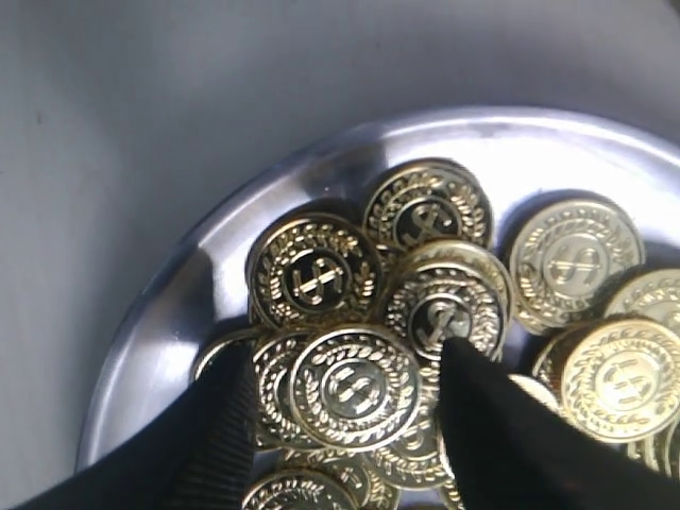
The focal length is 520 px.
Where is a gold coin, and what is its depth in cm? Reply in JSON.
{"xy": [430, 199], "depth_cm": 13.3}
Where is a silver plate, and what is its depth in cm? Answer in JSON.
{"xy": [525, 153], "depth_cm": 13.0}
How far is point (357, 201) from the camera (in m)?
0.132
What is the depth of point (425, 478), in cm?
14.2
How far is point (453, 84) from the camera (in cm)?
13.6
